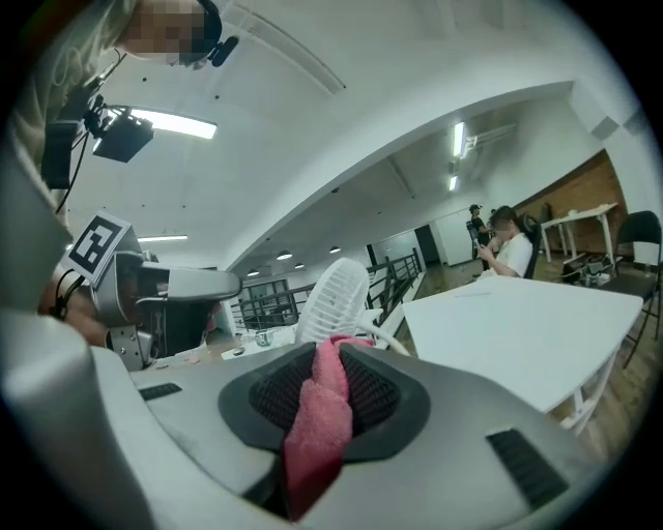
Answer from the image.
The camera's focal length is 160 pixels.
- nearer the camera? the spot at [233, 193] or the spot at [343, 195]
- The spot at [233, 193].
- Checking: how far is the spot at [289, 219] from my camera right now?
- Approximately 246 cm.
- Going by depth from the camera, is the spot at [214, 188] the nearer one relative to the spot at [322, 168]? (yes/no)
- No.
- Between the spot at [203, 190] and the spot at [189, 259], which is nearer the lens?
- The spot at [203, 190].
